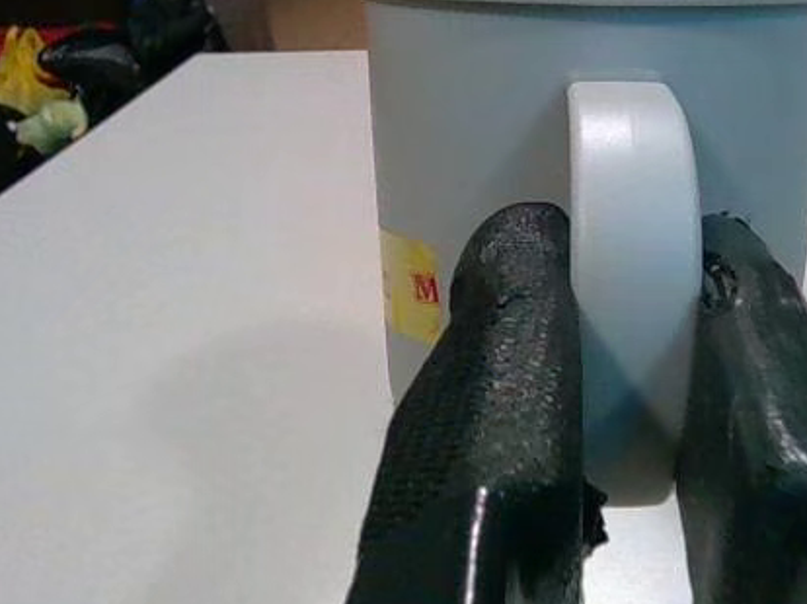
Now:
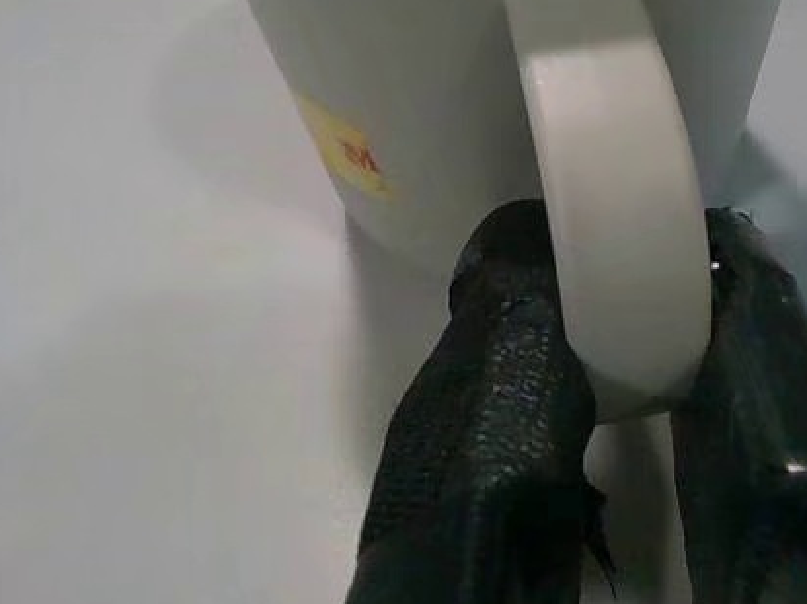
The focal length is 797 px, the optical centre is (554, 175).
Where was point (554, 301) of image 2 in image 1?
on the gripper
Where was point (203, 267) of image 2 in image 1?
hidden
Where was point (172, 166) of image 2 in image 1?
hidden
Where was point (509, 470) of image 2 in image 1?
on the gripper
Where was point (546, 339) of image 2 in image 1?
on the gripper
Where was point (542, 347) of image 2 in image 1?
on the gripper
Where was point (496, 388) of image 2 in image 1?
on the gripper
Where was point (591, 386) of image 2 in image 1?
on the gripper
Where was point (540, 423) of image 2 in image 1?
on the gripper
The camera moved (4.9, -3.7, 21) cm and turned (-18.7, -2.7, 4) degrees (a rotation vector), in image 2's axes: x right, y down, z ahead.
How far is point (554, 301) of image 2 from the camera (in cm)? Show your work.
Same point in image 1: it moves with the camera, so can't triangulate
Depth: about 6.8 cm
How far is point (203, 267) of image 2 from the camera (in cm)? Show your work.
Same point in image 1: hidden, so can't triangulate
Depth: about 14.6 cm
